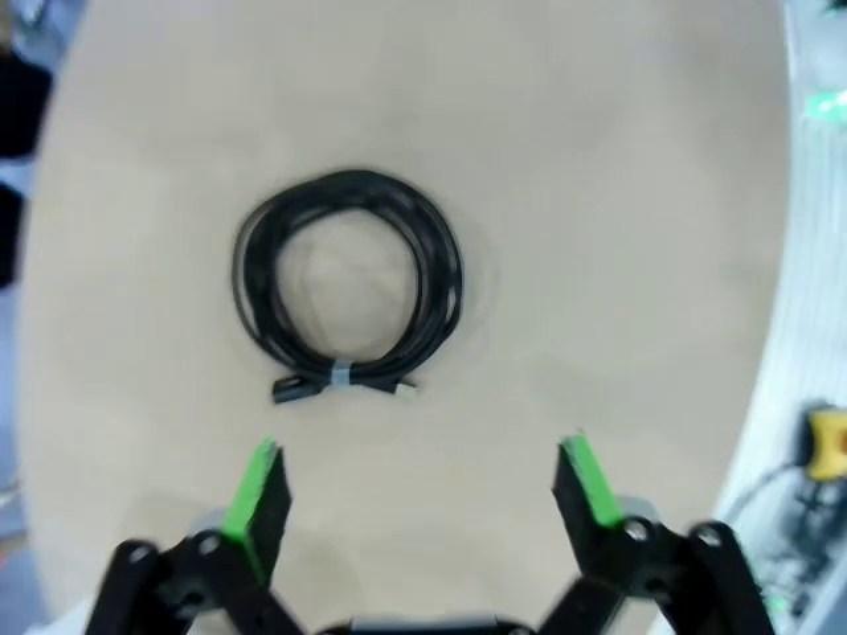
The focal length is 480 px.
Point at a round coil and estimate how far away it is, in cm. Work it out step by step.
Position in the image: (347, 281)
Endpoints: (338, 172), (356, 385)
Size in the image = sqrt((356 - 338)^2 + (385 - 172)^2) = 214 px
Real size ≈ 13.0 cm
Distance from the camera = focal length * real size / size in the image = 480 * 13.0 / 214 = 29.2 cm
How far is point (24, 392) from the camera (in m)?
0.305
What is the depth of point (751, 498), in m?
0.486
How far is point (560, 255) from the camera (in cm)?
29.7
